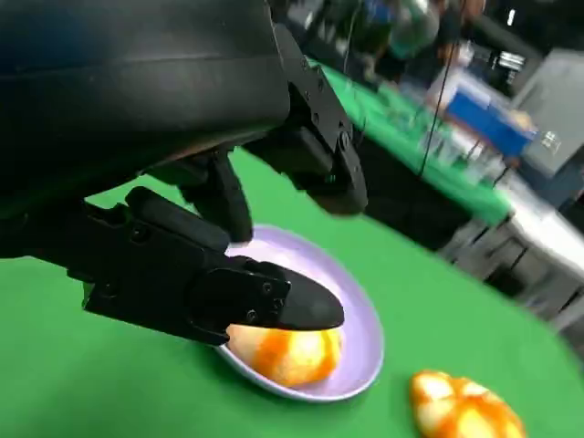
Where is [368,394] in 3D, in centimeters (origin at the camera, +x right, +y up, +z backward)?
(6.2, -15.3, -31.2)

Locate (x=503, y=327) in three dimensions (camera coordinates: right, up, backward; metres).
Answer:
(0.313, -0.163, -0.541)

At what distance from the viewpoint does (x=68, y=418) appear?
7.72 inches

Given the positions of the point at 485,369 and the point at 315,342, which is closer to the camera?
the point at 315,342

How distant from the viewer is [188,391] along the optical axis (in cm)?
23.9

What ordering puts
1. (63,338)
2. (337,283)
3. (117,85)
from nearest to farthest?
(117,85) < (63,338) < (337,283)

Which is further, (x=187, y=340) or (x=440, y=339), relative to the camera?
(x=440, y=339)

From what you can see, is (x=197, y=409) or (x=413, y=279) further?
(x=413, y=279)

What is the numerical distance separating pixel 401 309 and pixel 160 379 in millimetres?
302

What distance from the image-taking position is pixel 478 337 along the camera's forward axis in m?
0.482

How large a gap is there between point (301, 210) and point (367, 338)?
0.719 ft

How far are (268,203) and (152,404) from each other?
11.83 inches

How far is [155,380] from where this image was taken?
0.234 m

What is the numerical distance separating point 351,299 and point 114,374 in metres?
0.244

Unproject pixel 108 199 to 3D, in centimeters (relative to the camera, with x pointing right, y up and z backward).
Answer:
(-18.1, 2.0, -34.4)

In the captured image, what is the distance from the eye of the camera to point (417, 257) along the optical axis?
0.585m

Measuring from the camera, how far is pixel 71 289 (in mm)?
254

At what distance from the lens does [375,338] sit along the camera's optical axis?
1.159ft

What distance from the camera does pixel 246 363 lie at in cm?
26.7

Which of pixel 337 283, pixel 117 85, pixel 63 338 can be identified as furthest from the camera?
pixel 337 283

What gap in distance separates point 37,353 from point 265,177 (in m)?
0.377

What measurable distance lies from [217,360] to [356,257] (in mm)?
269

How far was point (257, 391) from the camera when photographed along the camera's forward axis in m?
0.264
